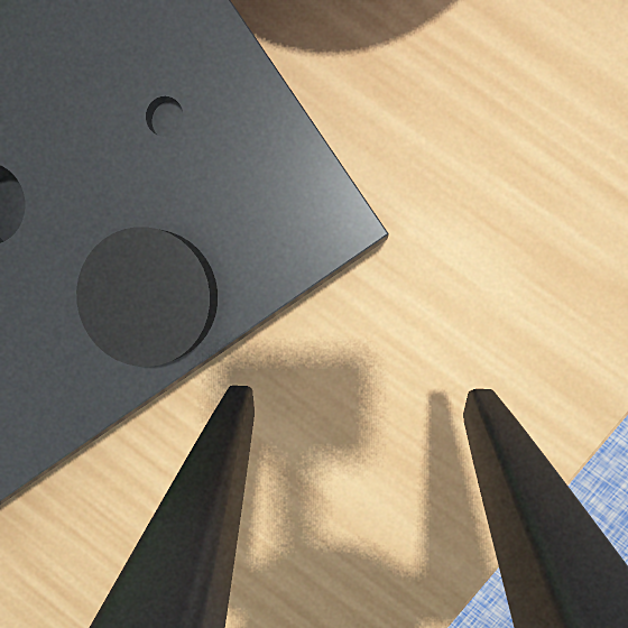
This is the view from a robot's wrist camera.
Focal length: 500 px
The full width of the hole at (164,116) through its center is 1.3 cm.
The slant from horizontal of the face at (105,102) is 0 deg.
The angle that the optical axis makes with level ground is 82 deg.
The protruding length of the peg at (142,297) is 0.9 cm.
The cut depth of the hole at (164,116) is 0.5 cm.
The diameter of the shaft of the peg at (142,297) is 4.6 cm.
